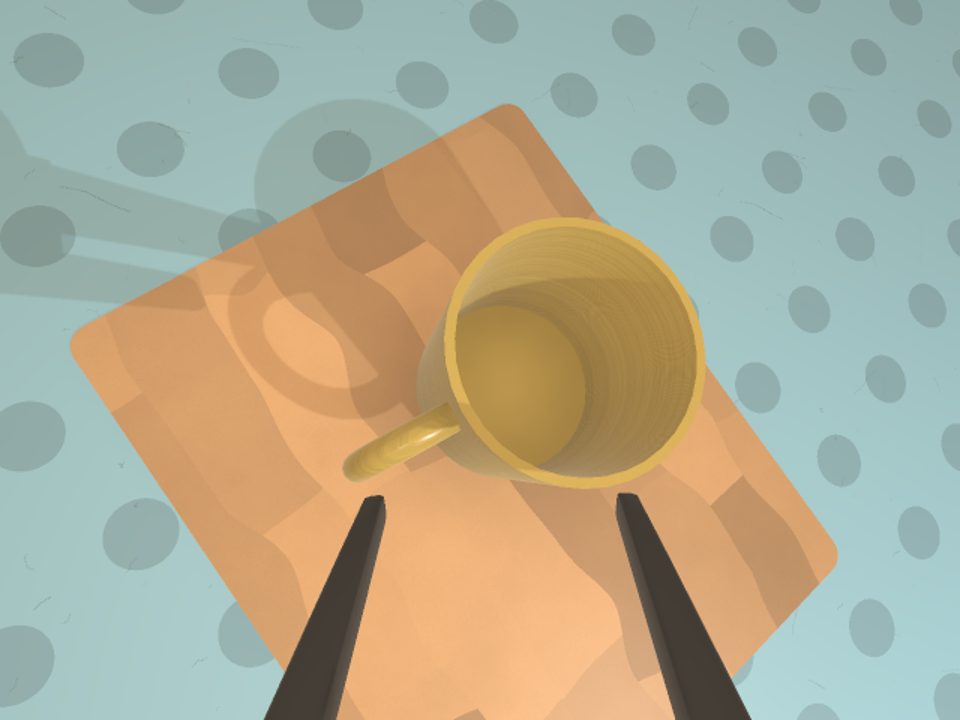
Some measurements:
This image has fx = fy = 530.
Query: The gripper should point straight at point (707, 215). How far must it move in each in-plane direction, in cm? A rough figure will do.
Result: Right: 11cm and up: 4cm.
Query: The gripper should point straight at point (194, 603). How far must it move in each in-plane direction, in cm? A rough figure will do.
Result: Left: 11cm and down: 8cm.
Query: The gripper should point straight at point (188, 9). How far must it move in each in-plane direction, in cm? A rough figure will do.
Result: Left: 14cm and up: 13cm.
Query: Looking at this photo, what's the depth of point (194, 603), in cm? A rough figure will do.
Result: 20cm.
